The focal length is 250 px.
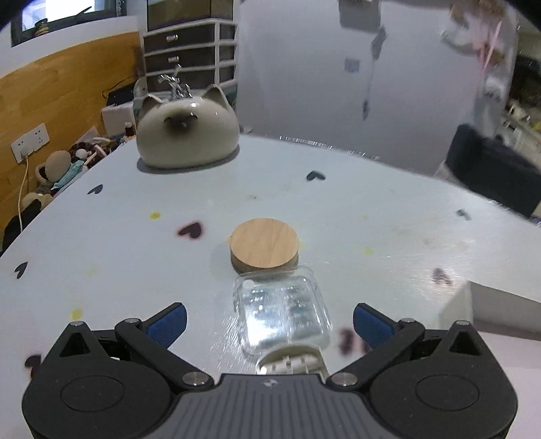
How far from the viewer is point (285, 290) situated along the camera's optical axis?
0.744 ft

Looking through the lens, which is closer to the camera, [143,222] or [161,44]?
[143,222]

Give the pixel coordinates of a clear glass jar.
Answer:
(282, 312)

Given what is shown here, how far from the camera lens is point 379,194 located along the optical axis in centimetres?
34.0

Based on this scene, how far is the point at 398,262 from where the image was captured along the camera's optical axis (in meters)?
0.253

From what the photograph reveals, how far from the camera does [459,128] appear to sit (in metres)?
0.437

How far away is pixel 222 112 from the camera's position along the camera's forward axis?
34.1 centimetres

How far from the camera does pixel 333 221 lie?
29.5cm

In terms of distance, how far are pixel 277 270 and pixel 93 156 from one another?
36.52 inches

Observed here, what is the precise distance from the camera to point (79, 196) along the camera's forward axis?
32.7 cm

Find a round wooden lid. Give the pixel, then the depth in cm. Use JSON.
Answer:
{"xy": [264, 245], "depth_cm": 24.2}

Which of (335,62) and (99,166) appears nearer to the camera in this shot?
(99,166)

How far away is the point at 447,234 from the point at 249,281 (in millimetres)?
277

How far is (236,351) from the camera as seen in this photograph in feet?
0.610

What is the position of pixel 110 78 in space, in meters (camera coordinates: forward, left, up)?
(0.781, 0.726, 0.764)

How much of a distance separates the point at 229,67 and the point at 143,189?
0.784 m

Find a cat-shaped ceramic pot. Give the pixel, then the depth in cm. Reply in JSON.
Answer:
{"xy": [188, 132], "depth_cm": 32.7}

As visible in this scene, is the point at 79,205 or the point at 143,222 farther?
the point at 79,205

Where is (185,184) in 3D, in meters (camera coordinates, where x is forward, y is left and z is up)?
(0.340, 0.120, 0.088)

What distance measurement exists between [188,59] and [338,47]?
55.3 centimetres
